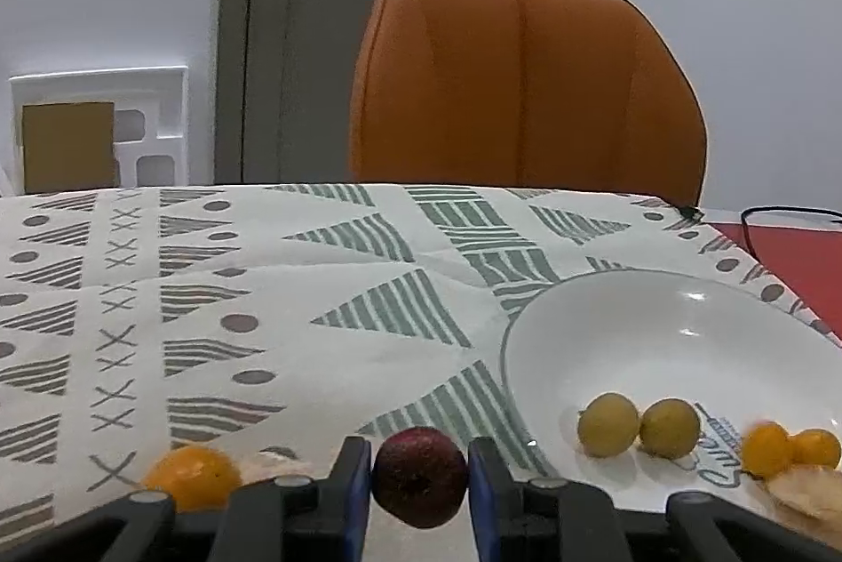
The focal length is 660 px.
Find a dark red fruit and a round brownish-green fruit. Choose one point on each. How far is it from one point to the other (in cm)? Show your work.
Dark red fruit: at (421, 470), depth ≈ 13.1 cm
Round brownish-green fruit: at (673, 422), depth ≈ 26.3 cm
Difference in the image plane ≈ 10.7 cm
Depth difference = 26.3 - 13.1 = 13.2 cm
Total distance = √(difference in the image plane² + depth difference²) = √(10.7² + 13.2²) = 17.0 cm
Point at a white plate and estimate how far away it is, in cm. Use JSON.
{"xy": [653, 338], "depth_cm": 33.0}
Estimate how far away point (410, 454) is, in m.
0.132
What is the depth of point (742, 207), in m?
1.114
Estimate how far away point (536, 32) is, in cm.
75.2
